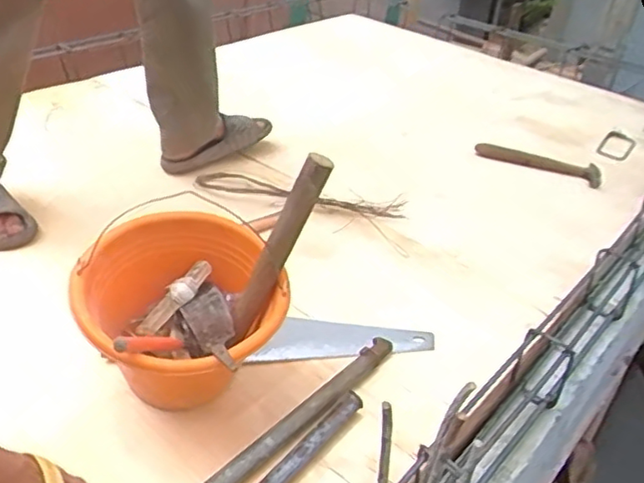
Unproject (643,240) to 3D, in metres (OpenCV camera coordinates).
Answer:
(0.658, -0.002, 1.287)

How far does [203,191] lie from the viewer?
4.296 ft

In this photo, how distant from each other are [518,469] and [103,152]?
121.5 cm

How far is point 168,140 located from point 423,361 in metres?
0.665

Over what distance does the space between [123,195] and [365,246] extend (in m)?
0.645

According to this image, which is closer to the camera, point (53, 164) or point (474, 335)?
point (474, 335)

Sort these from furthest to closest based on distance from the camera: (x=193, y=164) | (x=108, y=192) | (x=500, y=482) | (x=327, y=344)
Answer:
(x=108, y=192)
(x=193, y=164)
(x=327, y=344)
(x=500, y=482)

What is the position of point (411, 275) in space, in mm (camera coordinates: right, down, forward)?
(164, 63, 1152)

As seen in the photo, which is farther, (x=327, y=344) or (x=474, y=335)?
(x=474, y=335)

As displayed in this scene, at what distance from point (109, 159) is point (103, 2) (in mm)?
473

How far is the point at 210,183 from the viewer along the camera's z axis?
130.9 cm

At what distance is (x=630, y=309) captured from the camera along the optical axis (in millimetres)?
1149

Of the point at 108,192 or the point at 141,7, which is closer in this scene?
the point at 141,7

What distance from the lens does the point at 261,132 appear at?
55.42 inches

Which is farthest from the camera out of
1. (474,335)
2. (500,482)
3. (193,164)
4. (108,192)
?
(108,192)

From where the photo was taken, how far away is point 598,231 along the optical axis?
4.288ft

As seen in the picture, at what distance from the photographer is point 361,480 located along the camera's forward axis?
770 mm

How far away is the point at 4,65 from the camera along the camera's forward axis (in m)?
1.048

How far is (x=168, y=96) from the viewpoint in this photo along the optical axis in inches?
46.67

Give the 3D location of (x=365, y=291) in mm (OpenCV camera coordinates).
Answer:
(82, 93, 1173)

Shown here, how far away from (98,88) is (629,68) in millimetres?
1649

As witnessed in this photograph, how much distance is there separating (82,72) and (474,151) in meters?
1.102

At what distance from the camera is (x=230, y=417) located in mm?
830
